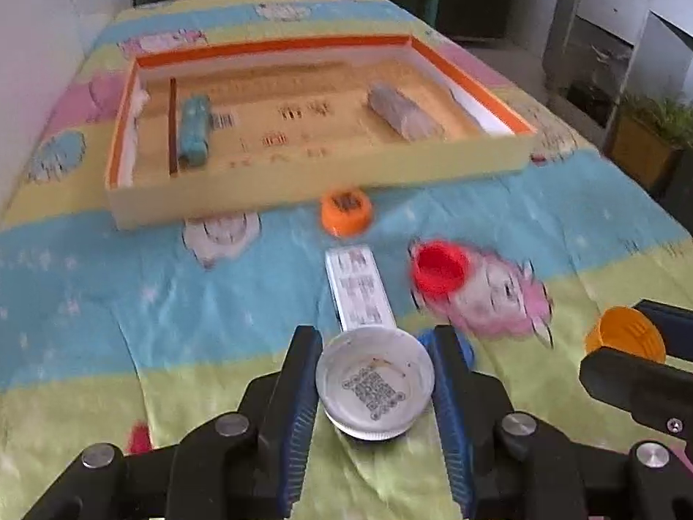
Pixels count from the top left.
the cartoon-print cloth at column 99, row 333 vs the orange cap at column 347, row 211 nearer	The cartoon-print cloth.
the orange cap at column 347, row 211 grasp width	3.0 centimeters.
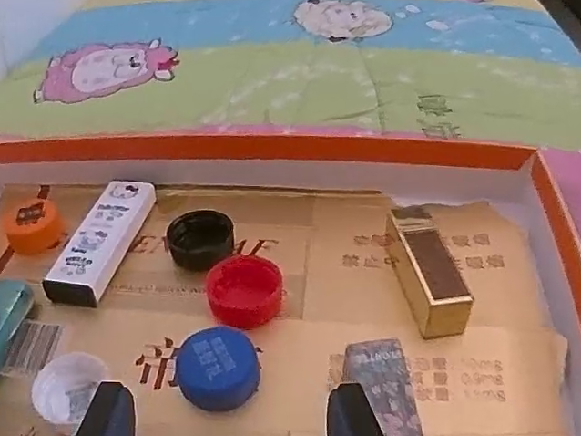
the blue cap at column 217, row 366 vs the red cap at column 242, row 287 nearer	The blue cap.
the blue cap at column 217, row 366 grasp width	2.9 centimeters.
